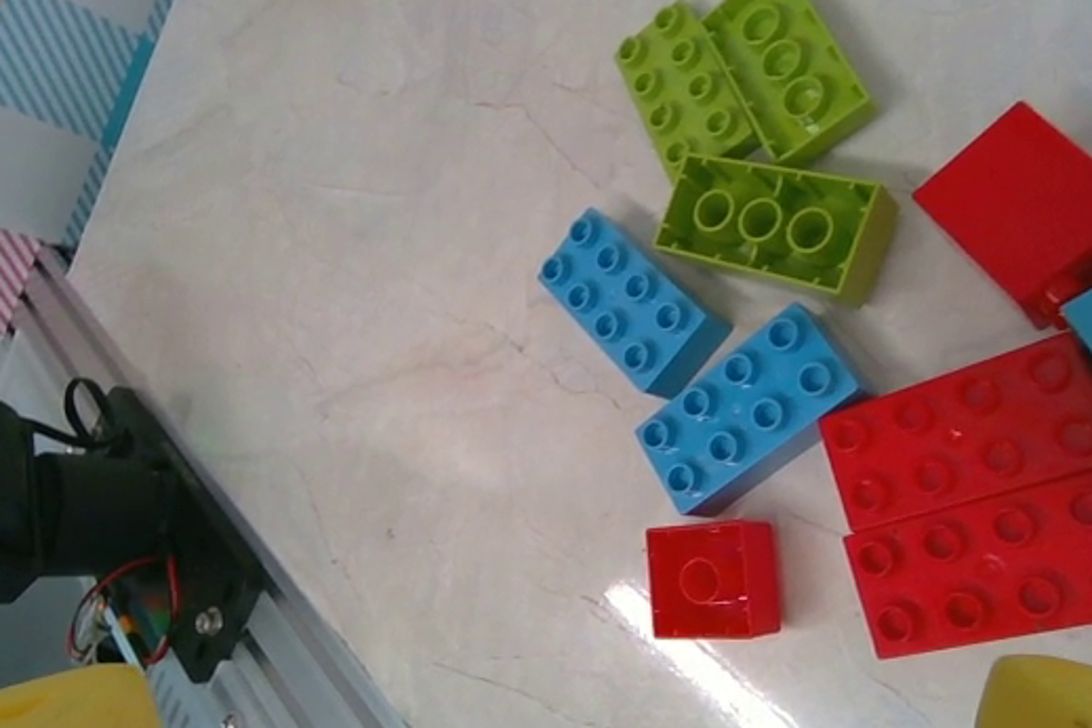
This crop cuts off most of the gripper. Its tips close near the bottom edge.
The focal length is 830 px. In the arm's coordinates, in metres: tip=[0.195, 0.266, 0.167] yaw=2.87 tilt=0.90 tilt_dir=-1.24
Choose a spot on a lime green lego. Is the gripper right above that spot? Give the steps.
Lime green lego: at (806, 230)
Spot straight below the gripper: (895, 642)
Gap right in the image ≈ -0.013 m
Gap up in the image ≈ 0.114 m
Image right, in the arm's axes = (cos(yaw), sin(yaw)) = (cos(2.87), sin(2.87)) = (-0.963, 0.268)
Image up, in the arm's axes = (-sin(yaw), cos(yaw)) = (-0.268, -0.963)
Move = gap right × image right + gap up × image up = -0.013 × (-0.963, 0.268) + 0.114 × (-0.268, -0.963) = (-0.018, -0.113) m
Target = tip + move = (0.195, 0.266) + (-0.018, -0.113) = (0.177, 0.153) m
Distance to move = √((-0.018)² + (-0.113)²) = 0.114 m
Lined up (within 0.02 m)? 0.114 ≥ 0.02, so no
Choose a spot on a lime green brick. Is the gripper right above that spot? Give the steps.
Lime green brick: at (672, 68)
Spot straight below the gripper: (895, 642)
Gap right in the image ≈ -0.055 m
Gap up in the image ≈ 0.187 m
Image right, in the arm's axes = (cos(yaw), sin(yaw)) = (cos(2.87), sin(2.87)) = (-0.963, 0.268)
Image up, in the arm's axes = (-sin(yaw), cos(yaw)) = (-0.268, -0.963)
Move = gap right × image right + gap up × image up = -0.055 × (-0.963, 0.268) + 0.187 × (-0.268, -0.963) = (0.003, -0.195) m
Target = tip + move = (0.195, 0.266) + (0.003, -0.195) = (0.198, 0.071) m
Distance to move = √(0.003² + (-0.195)²) = 0.195 m
Lined up (within 0.02 m)? 0.195 ≥ 0.02, so no
